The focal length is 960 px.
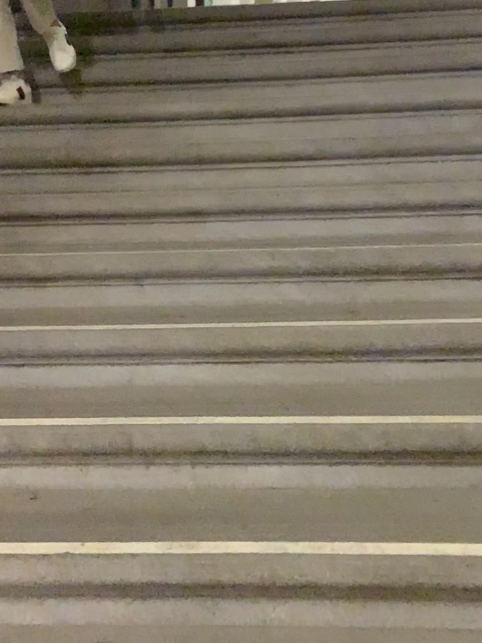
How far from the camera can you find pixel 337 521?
6.18 feet

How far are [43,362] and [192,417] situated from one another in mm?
460

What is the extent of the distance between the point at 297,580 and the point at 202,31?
9.93ft

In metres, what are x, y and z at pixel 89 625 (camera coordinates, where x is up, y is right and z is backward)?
(-0.56, -0.28, -1.80)

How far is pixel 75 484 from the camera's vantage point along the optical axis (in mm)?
2081

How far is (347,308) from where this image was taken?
2.43 meters

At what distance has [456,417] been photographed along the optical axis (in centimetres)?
206

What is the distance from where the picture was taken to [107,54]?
4.09 meters

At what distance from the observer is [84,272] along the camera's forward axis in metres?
2.74

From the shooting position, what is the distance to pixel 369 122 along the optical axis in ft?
11.3

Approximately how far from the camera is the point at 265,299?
98.7 inches

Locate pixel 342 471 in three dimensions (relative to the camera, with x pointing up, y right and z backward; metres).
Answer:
(-0.31, 0.21, -2.01)

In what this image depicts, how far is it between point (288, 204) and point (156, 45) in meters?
1.52

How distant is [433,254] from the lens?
262 centimetres

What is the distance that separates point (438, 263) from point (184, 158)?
1086 mm

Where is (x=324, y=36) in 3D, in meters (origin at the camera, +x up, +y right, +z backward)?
(1.20, 0.35, -4.07)
